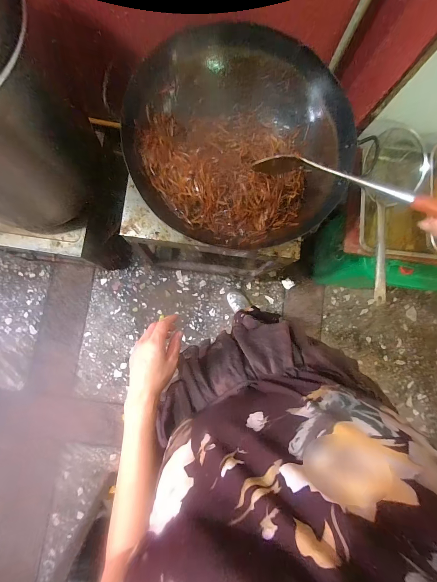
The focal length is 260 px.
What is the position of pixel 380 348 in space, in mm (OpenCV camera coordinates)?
(948, 337, 1532)

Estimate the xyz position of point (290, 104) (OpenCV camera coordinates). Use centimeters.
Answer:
(19.6, -50.8, 71.2)

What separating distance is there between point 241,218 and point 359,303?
1.21 meters

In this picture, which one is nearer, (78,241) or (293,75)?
(293,75)

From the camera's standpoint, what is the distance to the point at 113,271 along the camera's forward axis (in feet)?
4.57

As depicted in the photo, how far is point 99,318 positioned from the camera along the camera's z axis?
1.36 m

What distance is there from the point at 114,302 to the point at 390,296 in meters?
1.58

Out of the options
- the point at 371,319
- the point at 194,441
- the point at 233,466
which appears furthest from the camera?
the point at 371,319

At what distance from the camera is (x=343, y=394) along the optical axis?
242 millimetres

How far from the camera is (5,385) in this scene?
1.40m

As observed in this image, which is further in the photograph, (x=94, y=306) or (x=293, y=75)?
(x=94, y=306)

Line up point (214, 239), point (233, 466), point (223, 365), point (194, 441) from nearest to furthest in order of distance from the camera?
point (233, 466) < point (194, 441) < point (223, 365) < point (214, 239)

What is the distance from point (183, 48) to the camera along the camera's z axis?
615mm

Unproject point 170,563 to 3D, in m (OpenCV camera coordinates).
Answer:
(-0.031, 0.174, 0.168)

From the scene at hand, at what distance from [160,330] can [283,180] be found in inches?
17.54

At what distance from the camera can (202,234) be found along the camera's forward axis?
0.66m

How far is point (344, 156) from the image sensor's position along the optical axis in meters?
0.67

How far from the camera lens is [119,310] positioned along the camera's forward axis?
1.38 metres

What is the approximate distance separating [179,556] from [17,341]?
1.53 meters

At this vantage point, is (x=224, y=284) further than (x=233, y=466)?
Yes

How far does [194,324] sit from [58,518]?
1117 mm

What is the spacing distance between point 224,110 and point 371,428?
805 millimetres

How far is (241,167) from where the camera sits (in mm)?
564
